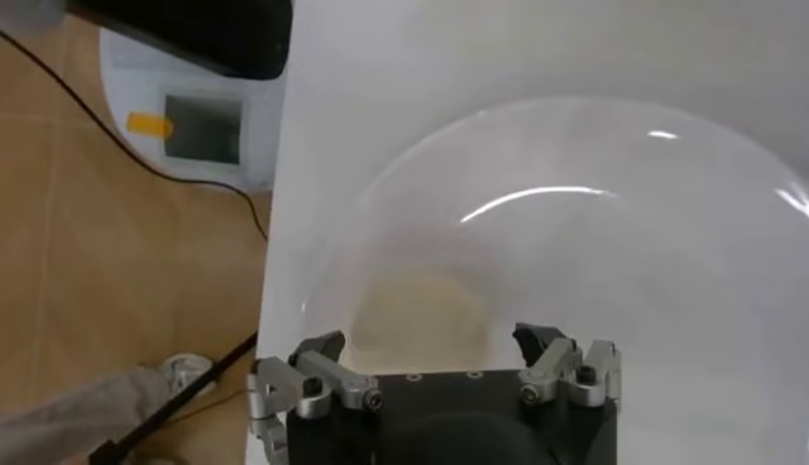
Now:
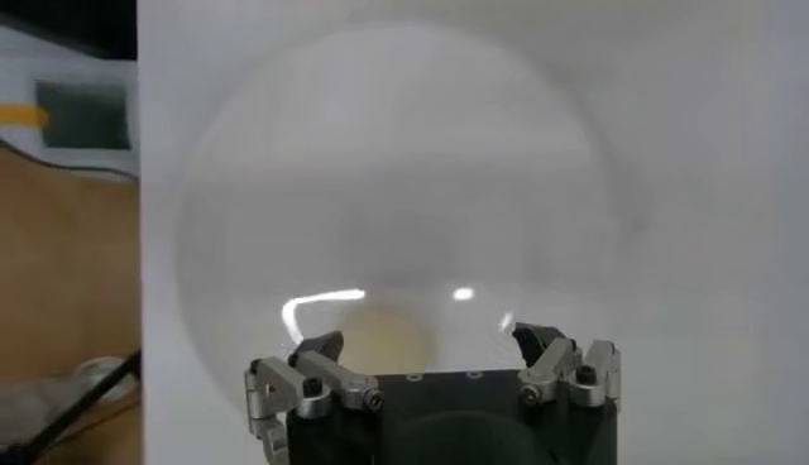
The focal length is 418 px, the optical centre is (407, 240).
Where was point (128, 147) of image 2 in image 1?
[237, 162]
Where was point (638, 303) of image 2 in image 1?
out of view
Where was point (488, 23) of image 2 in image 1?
[711, 90]
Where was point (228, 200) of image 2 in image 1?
[365, 281]
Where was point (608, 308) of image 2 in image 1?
out of view
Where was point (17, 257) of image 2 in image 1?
[129, 250]
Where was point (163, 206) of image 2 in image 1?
[291, 277]
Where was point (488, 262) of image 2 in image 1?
[677, 396]
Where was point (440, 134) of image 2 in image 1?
[634, 229]
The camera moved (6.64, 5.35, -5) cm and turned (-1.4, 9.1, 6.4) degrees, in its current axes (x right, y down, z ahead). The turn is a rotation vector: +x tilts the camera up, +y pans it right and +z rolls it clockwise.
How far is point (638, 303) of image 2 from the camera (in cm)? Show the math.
Match in image 1: out of view, so can't triangulate
Estimated depth ≈ 33.2 cm
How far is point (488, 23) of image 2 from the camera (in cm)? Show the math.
Match in image 1: (711, 90)
Lens distortion: small
Without the rotation = (711, 90) rotated by (1.4, -9.1, -6.4) degrees = (605, 66)
Shift in x = 605 − 488 = 117 px
Pixels from centre = 605 − 407 = 198 px
Depth = (focal length × move right − pixels from centre × move ahead) ÷ shift = (418 × 6.64 − 198 × (-5)) ÷ 117 = (2775.52 − (-990)) ÷ 117 = 3765.52 ÷ 117 = 32.2 cm
